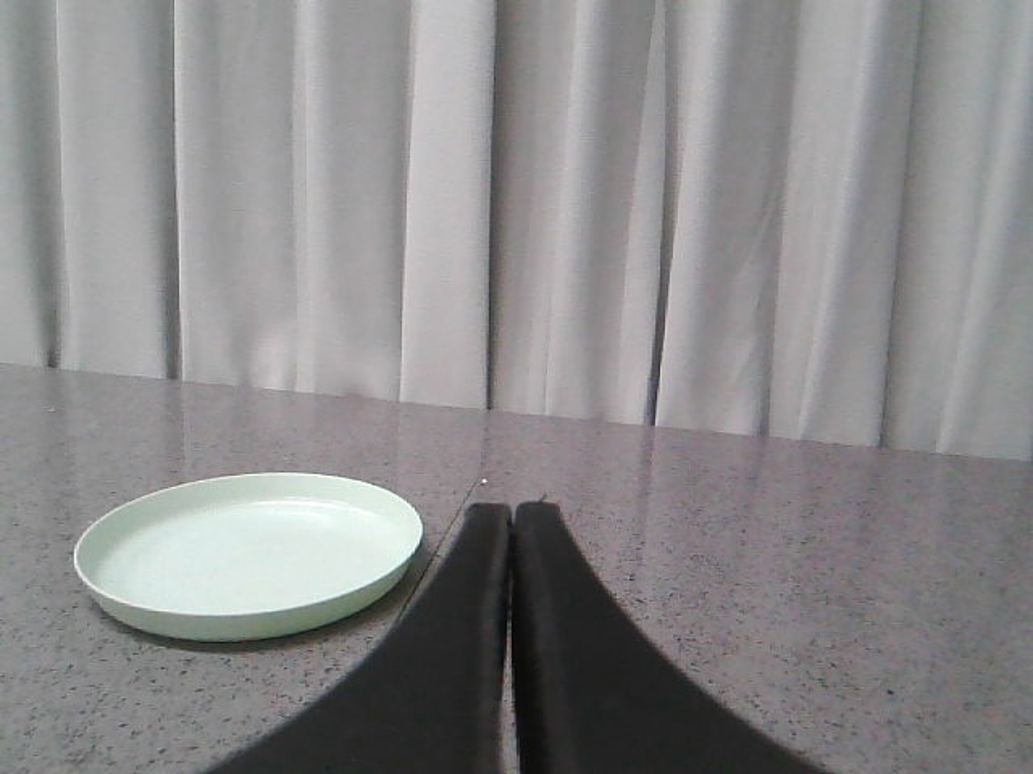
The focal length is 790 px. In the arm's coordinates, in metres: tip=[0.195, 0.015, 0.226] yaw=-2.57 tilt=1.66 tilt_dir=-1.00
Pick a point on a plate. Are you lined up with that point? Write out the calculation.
Plate: pixel (250, 553)
Where the gripper would land if lowered straight down: below the picture
Offset right in the picture ~ -0.135 m
Offset up in the picture ~ 0.313 m
Picture right, in the arm's axes = (cos(yaw), sin(yaw)) = (cos(-2.57), sin(-2.57)) = (-0.841, -0.541)
Picture up, in the arm's axes = (-sin(yaw), cos(yaw)) = (0.541, -0.841)
Move = offset right * picture right + offset up * picture up = -0.135 * (-0.841, -0.541) + 0.313 * (0.541, -0.841) = (0.283, -0.190) m
Target = tip + move = (0.195, 0.015) + (0.283, -0.190) = (0.478, -0.175) m
Length of the move = sqrt(0.283**2 + (-0.190)**2) = 0.341 m
Lined up (within 0.02 m)? 0.341 >= 0.02, so no
